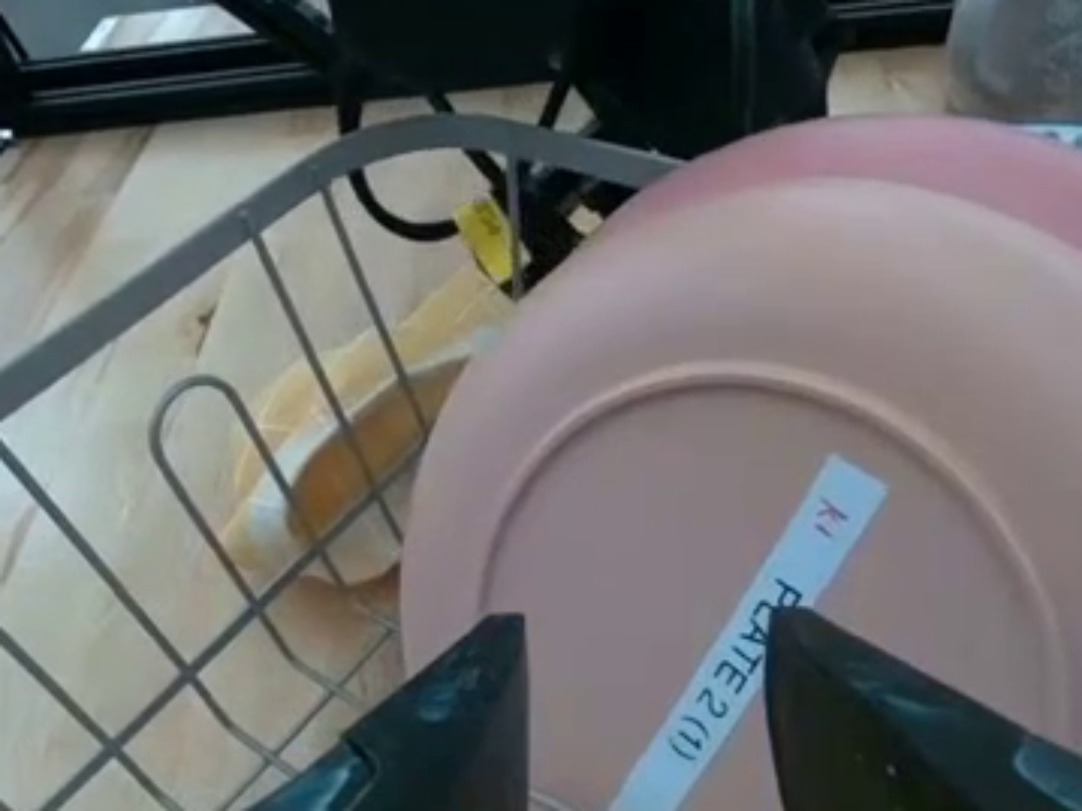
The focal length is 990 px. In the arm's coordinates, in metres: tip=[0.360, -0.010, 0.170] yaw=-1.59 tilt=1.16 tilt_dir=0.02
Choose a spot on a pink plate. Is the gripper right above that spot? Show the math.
Pink plate: at (1020, 173)
Going straight down, the gripper lands: below the picture
Offset right in the picture ~ 0.077 m
Offset up in the picture ~ 0.110 m
Picture right, in the arm's axes = (cos(yaw), sin(yaw)) = (cos(-1.59), sin(-1.59)) = (-0.019, -1.000)
Picture up, in the arm's axes = (-sin(yaw), cos(yaw)) = (1.000, -0.019)
Move = offset right * picture right + offset up * picture up = 0.077 * (-0.019, -1.000) + 0.110 * (1.000, -0.019) = (0.109, -0.079) m
Target = tip + move = (0.360, -0.010) + (0.109, -0.079) = (0.469, -0.089) m
Length of the move = sqrt(0.109**2 + (-0.079)**2) = 0.135 m
Lined up (within 0.02 m)? 0.135 >= 0.02, so no
